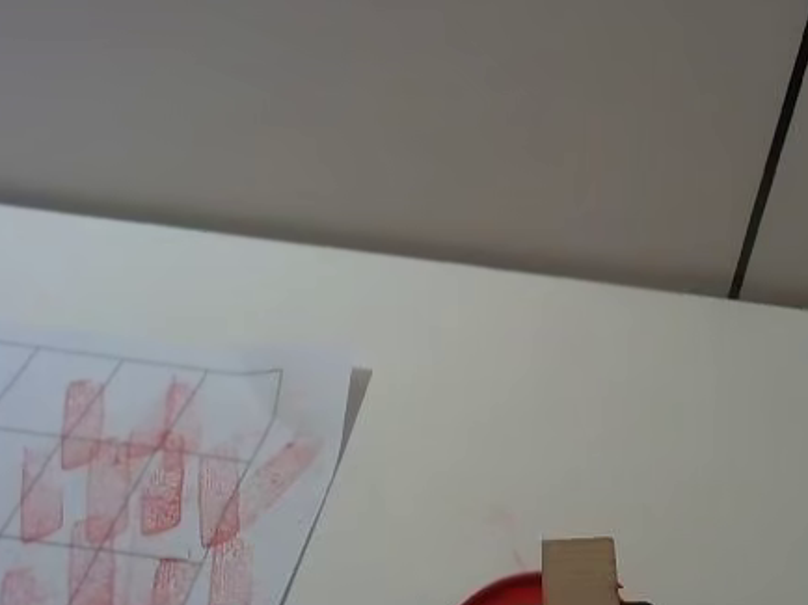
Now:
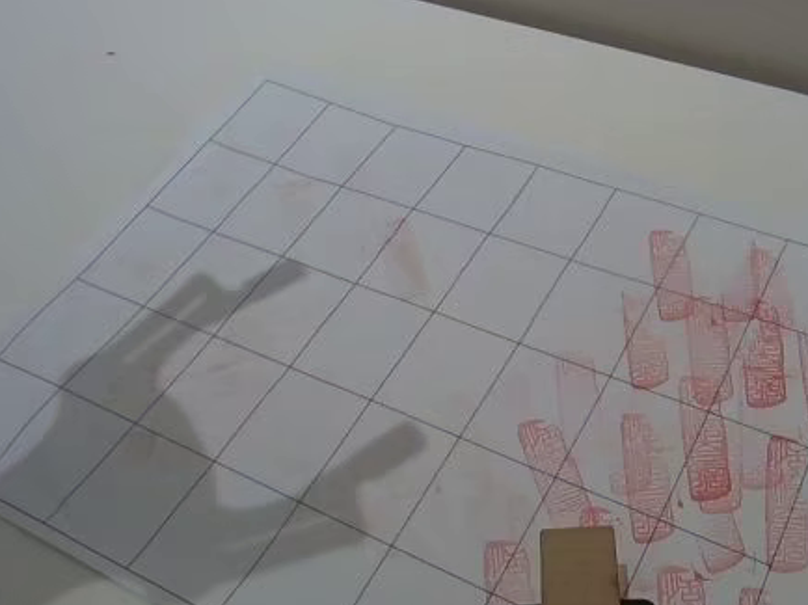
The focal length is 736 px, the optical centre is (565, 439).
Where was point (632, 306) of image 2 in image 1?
[33, 460]
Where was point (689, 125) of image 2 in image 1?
[126, 283]
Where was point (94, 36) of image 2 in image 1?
out of view
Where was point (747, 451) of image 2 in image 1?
[134, 580]
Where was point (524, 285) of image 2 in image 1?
out of view
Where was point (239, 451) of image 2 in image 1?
out of view
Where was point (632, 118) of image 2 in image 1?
[68, 282]
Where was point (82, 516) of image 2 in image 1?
out of view
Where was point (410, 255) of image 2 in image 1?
out of view
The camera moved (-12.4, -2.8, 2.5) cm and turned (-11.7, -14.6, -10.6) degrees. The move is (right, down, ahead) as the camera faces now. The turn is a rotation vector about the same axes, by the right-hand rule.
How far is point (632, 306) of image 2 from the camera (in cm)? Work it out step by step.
Match in image 1: (33, 460)
Lens distortion: small
With the camera's turn undone = (33, 460) rotated by (11.7, 14.6, 10.6) degrees = (286, 243)
Parallax in x = 286 - 632 = -346 px
Pixels from centre = 286 - 565 = -279 px
Depth = (focal length × move right - pixels from centre × move ahead) / parallax = (736 × (-12.4) - (-279) × 2.5) / (-346) = (-9126.4 - (-697.5)) / (-346) = -8428.9 / (-346) = 24.4 cm
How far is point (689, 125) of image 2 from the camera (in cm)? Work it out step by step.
Match in image 1: (126, 283)
Lens distortion: small
With the camera's turn undone = (126, 283) rotated by (11.7, 14.6, 10.6) degrees = (376, 82)
Parallax in x = 376 - 689 = -313 px
Pixels from centre = 376 - 565 = -189 px
Depth = (focal length × move right - pixels from centre × move ahead) / parallax = (736 × (-12.4) - (-189) × 2.5) / (-313) = (-9126.4 - (-472.5)) / (-313) = -8653.9 / (-313) = 27.6 cm
